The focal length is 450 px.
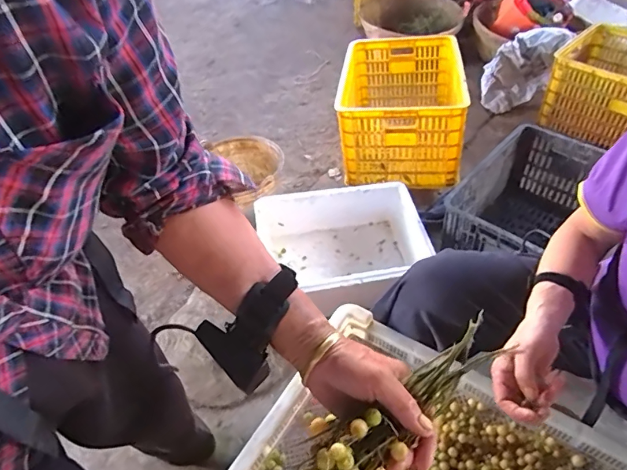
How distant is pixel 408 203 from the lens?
1319mm

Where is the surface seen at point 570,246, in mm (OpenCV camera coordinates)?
(408, 19, 685)

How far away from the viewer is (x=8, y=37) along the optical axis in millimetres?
194

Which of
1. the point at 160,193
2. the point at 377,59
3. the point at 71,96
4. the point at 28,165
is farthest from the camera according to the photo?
the point at 377,59

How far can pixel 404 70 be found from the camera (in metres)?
1.868

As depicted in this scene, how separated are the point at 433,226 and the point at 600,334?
2.500 ft

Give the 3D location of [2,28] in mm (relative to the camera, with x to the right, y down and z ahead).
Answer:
(-126, -84, 190)

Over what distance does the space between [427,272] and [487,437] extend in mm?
275

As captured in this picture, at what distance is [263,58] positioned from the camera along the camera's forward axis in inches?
103.08

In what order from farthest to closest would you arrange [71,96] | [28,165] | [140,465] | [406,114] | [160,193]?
[406,114] → [140,465] → [160,193] → [71,96] → [28,165]

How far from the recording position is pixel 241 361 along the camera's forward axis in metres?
0.386

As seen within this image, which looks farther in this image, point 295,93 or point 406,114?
point 295,93

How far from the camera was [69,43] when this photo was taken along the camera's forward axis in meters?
0.214

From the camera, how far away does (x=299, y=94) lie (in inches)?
87.17

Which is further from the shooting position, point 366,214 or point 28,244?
point 366,214

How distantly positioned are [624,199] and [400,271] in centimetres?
57.3

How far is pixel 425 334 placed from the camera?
75.3 cm

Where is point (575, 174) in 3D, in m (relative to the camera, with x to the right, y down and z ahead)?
(0.824, -0.189, 1.350)

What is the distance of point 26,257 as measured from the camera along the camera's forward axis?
247 mm

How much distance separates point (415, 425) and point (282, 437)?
1.468ft

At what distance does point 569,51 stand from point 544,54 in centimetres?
27.1

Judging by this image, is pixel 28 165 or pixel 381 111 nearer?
pixel 28 165

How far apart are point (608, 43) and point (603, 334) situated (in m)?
1.717
